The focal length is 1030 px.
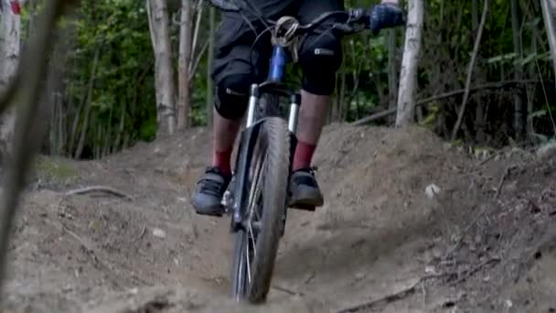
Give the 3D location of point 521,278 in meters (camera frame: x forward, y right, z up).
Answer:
(3.90, 0.92, -0.46)

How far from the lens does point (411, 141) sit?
19.8 feet

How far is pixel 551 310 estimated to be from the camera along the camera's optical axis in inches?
143

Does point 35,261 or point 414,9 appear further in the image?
point 414,9

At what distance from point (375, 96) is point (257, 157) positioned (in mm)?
8584

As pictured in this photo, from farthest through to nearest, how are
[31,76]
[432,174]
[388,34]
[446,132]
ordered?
[388,34] → [446,132] → [432,174] → [31,76]

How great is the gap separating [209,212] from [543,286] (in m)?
1.41

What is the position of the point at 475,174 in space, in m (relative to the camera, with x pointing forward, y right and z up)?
(5.35, 1.03, -0.09)

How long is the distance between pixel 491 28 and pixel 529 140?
1.80 m

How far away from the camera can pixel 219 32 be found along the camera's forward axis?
4.41 metres

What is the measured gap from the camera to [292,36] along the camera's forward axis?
13.5 ft

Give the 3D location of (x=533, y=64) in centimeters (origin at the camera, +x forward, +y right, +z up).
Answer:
(789, 195, 70)

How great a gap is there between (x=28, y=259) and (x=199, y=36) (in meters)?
9.52

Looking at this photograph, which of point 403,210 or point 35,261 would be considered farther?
point 403,210

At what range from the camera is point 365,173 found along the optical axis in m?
5.96

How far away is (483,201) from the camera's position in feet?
16.1

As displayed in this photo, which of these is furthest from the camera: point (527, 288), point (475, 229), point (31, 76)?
point (475, 229)

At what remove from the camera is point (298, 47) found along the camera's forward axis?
416 cm

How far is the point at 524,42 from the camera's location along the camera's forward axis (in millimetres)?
8781

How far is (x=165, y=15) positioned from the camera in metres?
11.0

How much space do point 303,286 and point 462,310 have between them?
980mm

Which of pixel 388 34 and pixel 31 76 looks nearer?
pixel 31 76

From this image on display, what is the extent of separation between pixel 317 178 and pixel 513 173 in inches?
69.3
